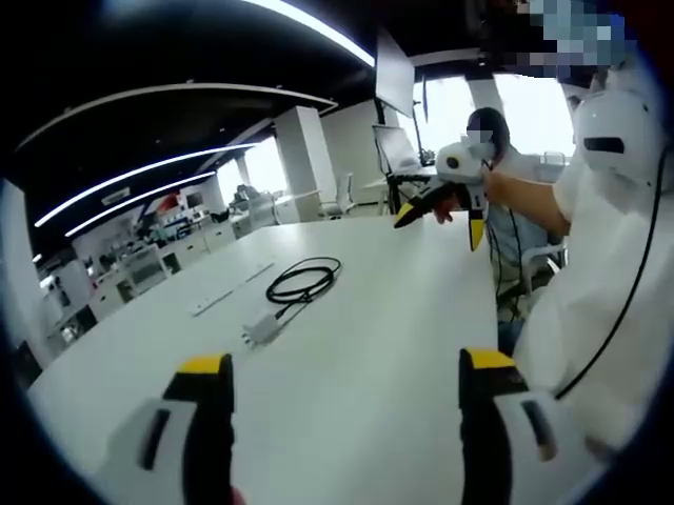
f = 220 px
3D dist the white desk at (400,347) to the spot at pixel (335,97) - 5.24 m
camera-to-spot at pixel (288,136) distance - 4.18 m
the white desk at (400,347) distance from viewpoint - 0.25 m
